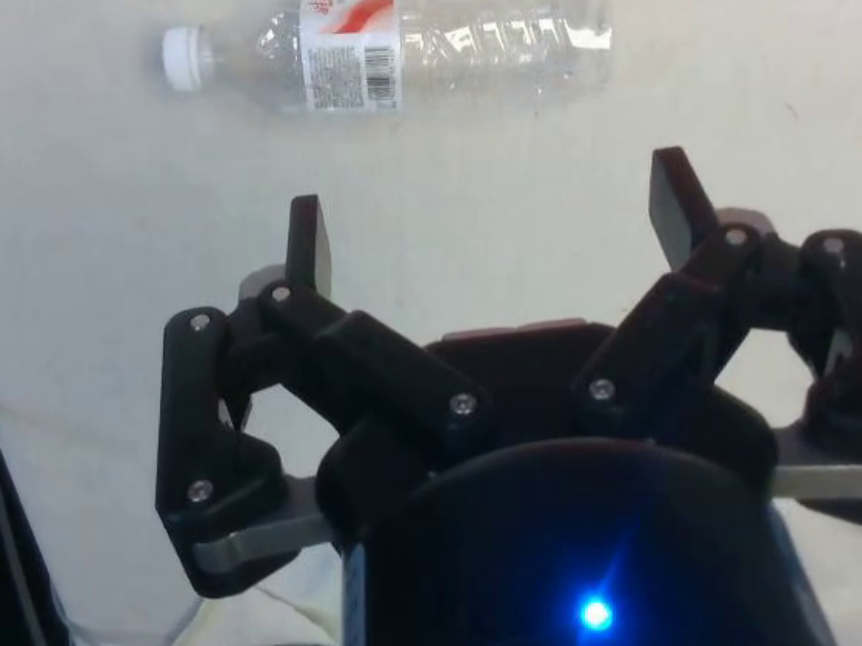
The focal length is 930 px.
Before I do anything, I need to know how wide the white cap is.
2.6 cm.
Which is closer to where the photo was taken from, the bottle or the white cloth?
The bottle.
Estimate the true distance between the white cap at pixel [185, 59] and the white cloth at pixel [62, 233].
17.1 cm.
